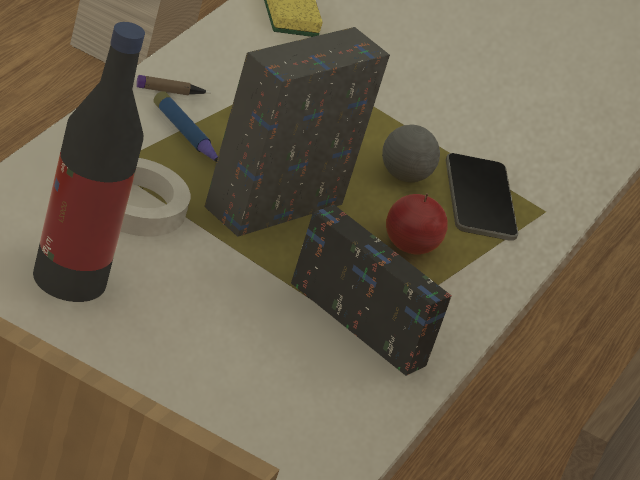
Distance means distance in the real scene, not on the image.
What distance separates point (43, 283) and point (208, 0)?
1.926 m

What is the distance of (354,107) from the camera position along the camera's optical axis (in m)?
2.442

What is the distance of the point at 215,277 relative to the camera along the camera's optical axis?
93.31 inches

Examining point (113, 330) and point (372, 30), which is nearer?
point (113, 330)

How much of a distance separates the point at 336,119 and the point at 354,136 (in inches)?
1.98

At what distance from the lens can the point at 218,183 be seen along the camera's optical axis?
2440 mm

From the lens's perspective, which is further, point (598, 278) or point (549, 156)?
point (598, 278)

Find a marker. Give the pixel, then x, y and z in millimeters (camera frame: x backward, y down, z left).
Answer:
(185, 124), at (-2562, -131, 153)

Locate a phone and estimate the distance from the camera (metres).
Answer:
(481, 197), 2.613 metres

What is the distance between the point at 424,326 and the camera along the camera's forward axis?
2.279 metres

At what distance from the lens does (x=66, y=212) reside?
221.8 cm

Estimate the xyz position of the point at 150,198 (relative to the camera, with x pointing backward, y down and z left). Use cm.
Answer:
(-245.7, -4.5, 18.5)

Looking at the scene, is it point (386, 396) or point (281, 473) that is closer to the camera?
point (281, 473)

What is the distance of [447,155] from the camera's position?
2671 mm

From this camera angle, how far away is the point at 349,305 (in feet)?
7.684

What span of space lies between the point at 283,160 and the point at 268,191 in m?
0.040

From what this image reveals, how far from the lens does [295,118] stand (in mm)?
2379

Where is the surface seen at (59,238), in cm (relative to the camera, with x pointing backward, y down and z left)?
(-223.7, -0.1, 25.8)

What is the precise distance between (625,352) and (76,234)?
5.038 feet
